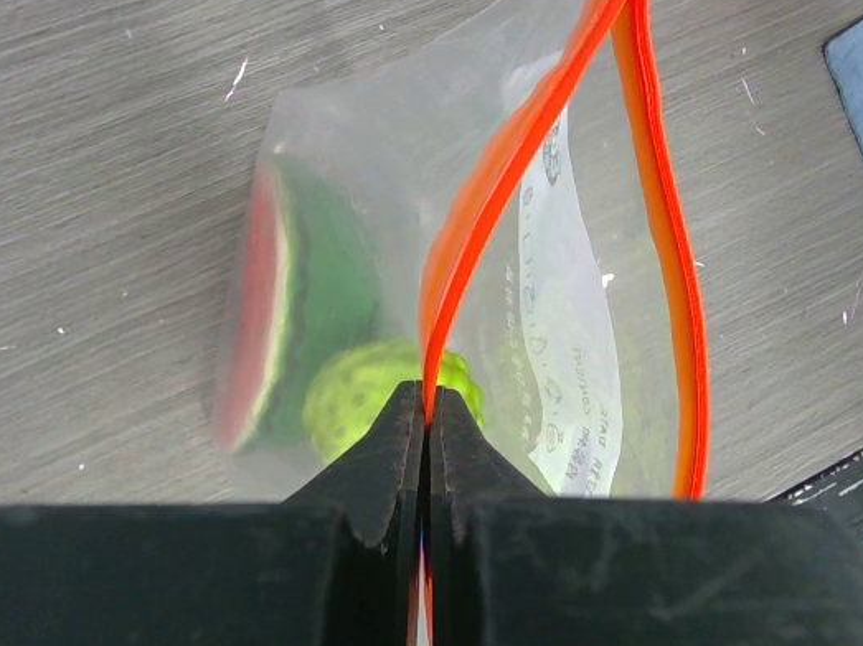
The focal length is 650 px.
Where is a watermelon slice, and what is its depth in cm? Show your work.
Pixel: (309, 299)
Edge pixels: (283, 445), (327, 185)
Apparent span = sqrt((327 - 283)^2 + (445 - 185)^2) = 264 px
Actual span ≈ 14.7 cm
Distance = focal length * actual span / apparent span = 650 * 14.7 / 264 = 36.2 cm
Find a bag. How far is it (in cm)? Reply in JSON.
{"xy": [528, 249], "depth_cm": 38.0}
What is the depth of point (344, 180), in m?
0.36
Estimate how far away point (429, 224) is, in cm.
37.2
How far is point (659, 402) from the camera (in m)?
0.42
